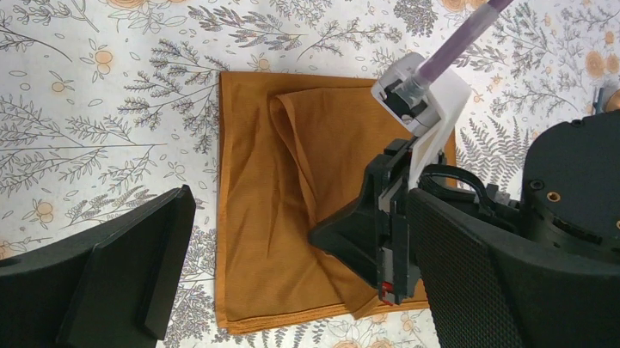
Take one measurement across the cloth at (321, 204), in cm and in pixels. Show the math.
Real span ≈ 23.9 cm
Edges: (321, 76), (321, 317)
Span in pixels = 317 - 76 = 241 px
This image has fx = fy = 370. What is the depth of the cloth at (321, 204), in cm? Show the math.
Depth = focal length × real span / span in pixels = 370 × 23.9 / 241 = 36.7 cm
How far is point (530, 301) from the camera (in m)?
0.067
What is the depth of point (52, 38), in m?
0.296
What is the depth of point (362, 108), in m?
0.388
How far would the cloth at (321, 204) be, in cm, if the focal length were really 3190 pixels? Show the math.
Depth = focal length × real span / span in pixels = 3190 × 23.9 / 241 = 316.4 cm
